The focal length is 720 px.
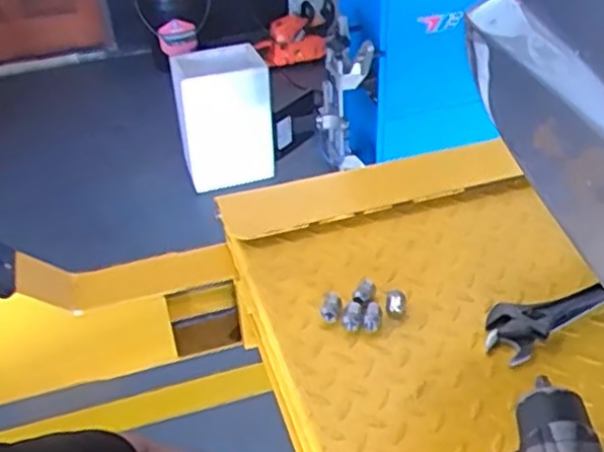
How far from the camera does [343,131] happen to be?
94.50 inches

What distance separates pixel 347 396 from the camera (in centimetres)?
74.4

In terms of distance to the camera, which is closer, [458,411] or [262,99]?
[458,411]

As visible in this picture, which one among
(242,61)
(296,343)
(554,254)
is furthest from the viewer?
(242,61)

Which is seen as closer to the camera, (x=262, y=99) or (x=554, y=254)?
(x=554, y=254)

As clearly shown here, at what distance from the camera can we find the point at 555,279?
867mm

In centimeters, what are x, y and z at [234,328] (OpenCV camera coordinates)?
(-9.8, 15.0, 105.7)

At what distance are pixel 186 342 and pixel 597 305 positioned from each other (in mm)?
561

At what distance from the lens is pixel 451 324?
81.3cm

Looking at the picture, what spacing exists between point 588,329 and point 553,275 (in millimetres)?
93

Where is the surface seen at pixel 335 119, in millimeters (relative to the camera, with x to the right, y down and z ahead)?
(111, -348, 2347)

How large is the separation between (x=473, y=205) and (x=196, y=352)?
1.476 feet

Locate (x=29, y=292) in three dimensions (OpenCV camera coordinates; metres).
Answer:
(-0.342, 0.083, 0.909)

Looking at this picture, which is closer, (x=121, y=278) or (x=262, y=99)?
(x=121, y=278)

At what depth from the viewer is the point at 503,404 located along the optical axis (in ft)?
2.388

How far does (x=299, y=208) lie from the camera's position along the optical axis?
3.407 feet

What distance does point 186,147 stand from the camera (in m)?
2.785

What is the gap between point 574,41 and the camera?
27.34 inches

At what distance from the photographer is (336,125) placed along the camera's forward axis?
7.770ft

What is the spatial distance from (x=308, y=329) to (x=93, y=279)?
345 millimetres

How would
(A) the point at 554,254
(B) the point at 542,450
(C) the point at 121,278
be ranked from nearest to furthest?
1. (B) the point at 542,450
2. (A) the point at 554,254
3. (C) the point at 121,278

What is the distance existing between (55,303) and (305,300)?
1.064ft

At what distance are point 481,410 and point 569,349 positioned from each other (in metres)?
0.129
